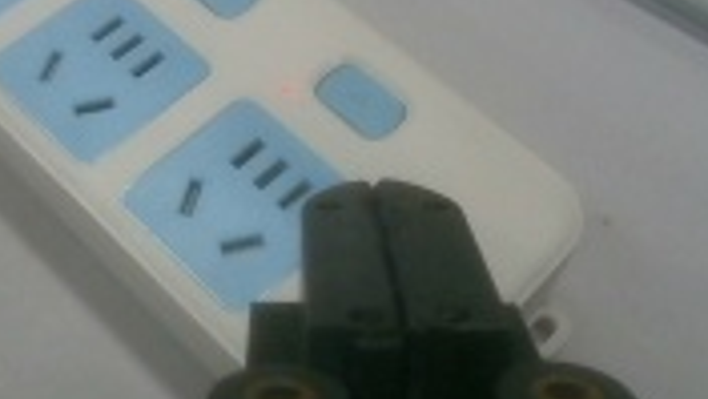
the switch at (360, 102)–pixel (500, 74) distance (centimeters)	5.7
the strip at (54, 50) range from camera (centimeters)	17.4
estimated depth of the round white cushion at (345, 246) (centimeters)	Not in this picture
